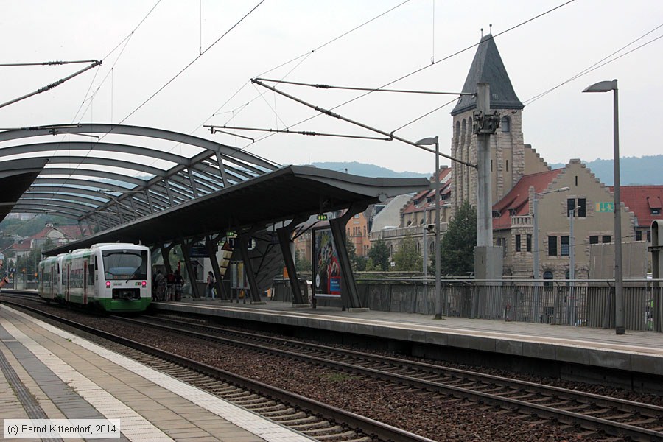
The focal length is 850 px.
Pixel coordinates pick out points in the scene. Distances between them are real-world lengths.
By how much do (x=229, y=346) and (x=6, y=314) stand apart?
17.9 metres

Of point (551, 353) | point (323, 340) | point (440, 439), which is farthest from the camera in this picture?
point (323, 340)

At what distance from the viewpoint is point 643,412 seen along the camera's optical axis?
10094mm

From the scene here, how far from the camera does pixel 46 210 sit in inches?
2552

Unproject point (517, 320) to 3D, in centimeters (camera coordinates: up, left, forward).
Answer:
(-243, -457, 2083)

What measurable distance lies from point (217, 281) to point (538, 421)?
3018cm

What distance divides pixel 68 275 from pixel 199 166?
9.94 meters

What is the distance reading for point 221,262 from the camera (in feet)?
155

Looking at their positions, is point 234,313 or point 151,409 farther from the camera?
point 234,313

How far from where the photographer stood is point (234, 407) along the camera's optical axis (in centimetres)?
973

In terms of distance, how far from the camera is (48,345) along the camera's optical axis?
63.0ft

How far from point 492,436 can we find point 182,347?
1292cm

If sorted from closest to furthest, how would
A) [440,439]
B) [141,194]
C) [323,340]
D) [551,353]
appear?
[440,439], [551,353], [323,340], [141,194]

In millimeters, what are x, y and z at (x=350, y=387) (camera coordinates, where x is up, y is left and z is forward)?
(-2569, -291, 13117)

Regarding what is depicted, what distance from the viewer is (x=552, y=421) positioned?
32.5ft

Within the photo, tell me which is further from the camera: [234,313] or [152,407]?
[234,313]

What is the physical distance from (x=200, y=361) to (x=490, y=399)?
25.3 feet

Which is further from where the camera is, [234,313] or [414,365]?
[234,313]

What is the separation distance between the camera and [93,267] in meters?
35.9

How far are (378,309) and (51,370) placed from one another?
1489 centimetres

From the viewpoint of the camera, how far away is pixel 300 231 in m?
32.2

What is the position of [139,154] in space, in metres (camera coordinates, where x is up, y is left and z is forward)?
(3.02, 8.68, 38.38)

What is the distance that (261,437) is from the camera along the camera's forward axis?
7902mm
